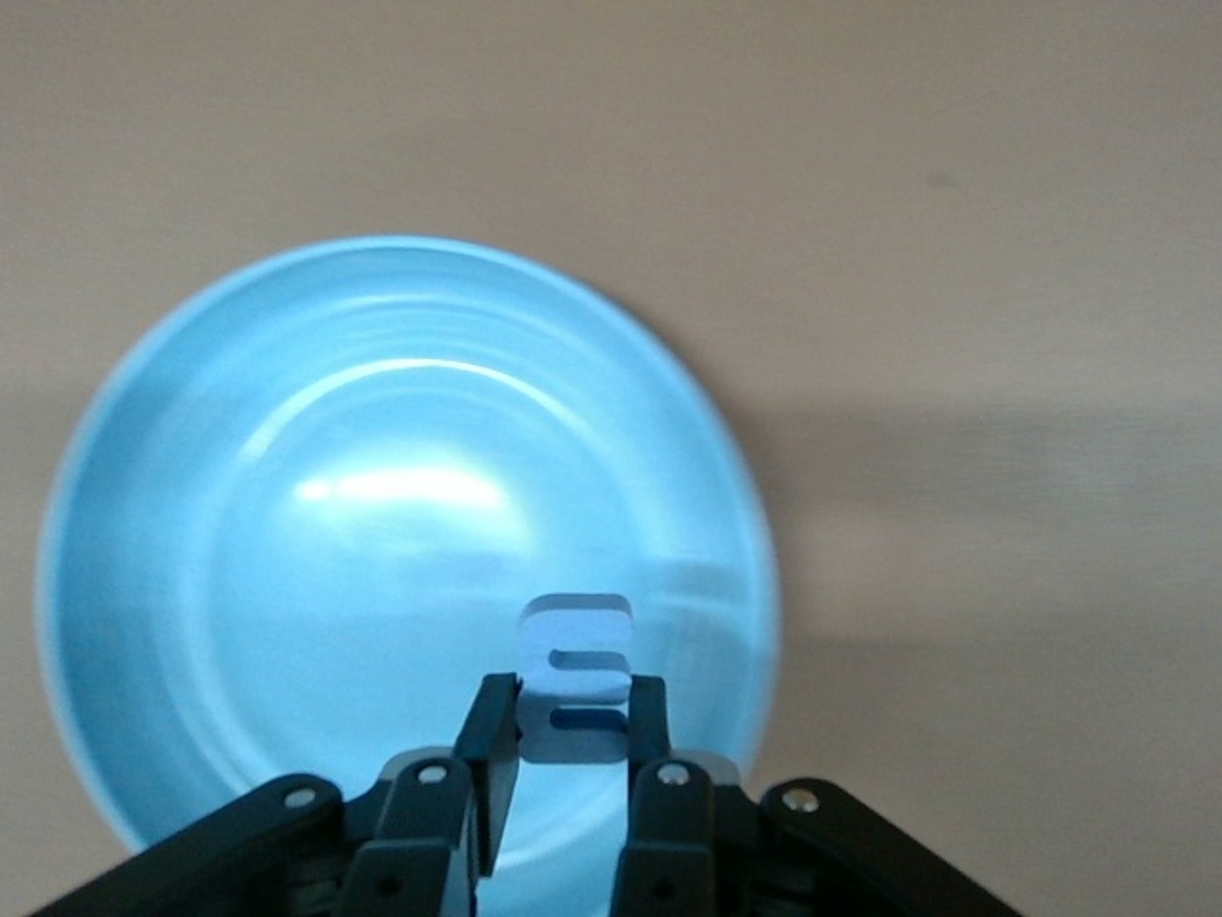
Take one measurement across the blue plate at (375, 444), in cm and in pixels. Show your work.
Actual size ≈ 19.5 cm
Opposite edges: (40, 571), (748, 475)
Apparent size = √((748 - 40)² + (571 - 475)²) = 714 px
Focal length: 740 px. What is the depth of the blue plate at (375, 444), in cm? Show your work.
Depth = focal length × actual size / apparent size = 740 × 19.5 / 714 = 20.2 cm
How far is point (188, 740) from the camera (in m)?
0.22
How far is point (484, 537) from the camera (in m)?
0.22
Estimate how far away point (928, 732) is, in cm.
21.0
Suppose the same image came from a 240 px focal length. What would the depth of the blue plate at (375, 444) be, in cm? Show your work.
Depth = focal length × actual size / apparent size = 240 × 19.5 / 714 = 6.6 cm
